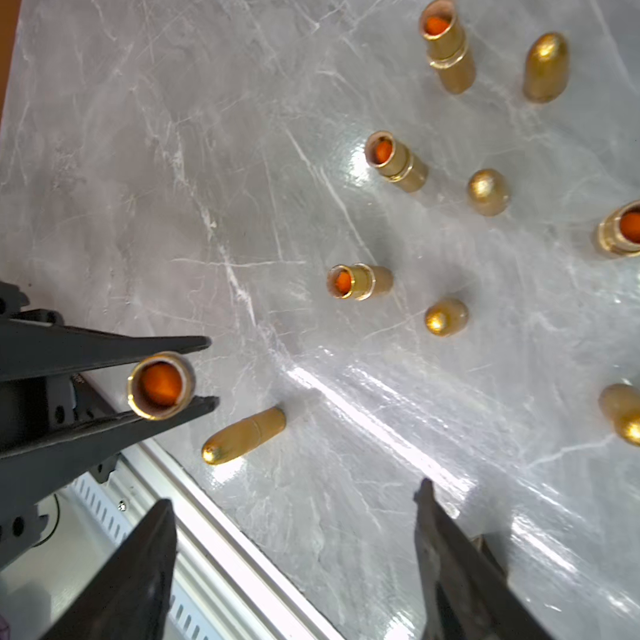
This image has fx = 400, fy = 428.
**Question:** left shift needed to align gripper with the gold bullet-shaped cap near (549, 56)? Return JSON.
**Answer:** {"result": false}

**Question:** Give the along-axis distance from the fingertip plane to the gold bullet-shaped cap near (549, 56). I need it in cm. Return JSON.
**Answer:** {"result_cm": 13.5}

